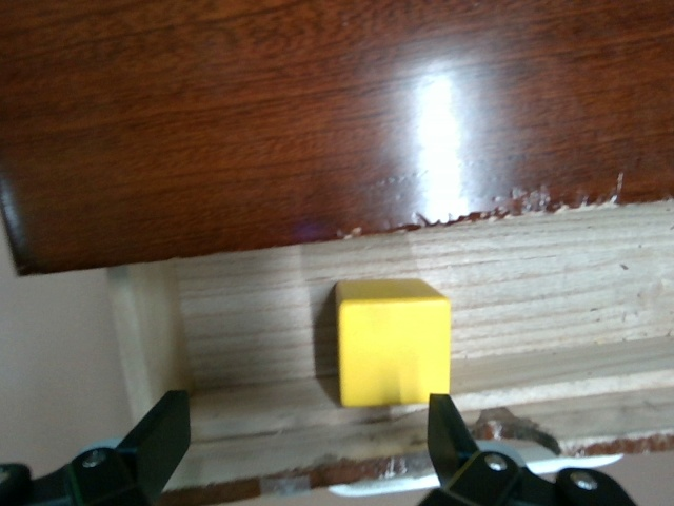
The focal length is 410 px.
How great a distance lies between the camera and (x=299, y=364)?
0.227 meters

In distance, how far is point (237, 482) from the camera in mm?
162

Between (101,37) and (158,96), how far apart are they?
0.96 inches

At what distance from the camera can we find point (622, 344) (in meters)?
0.231

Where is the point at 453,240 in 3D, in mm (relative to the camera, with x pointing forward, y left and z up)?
(223, -62, 8)

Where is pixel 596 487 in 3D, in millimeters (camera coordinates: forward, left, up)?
(92, -59, -53)

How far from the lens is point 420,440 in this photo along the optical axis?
6.82 inches

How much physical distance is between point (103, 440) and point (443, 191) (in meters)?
0.244

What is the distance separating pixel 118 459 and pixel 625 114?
18.5cm

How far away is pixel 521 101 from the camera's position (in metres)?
0.132

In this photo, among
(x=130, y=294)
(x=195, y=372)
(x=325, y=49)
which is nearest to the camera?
(x=325, y=49)

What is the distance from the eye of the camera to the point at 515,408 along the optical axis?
19.2 cm

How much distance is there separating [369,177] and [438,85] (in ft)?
0.121

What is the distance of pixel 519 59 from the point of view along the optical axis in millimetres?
131

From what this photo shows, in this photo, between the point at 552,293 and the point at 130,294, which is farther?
the point at 552,293

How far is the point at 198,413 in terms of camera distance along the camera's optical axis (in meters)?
0.201

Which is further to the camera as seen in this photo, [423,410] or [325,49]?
[423,410]
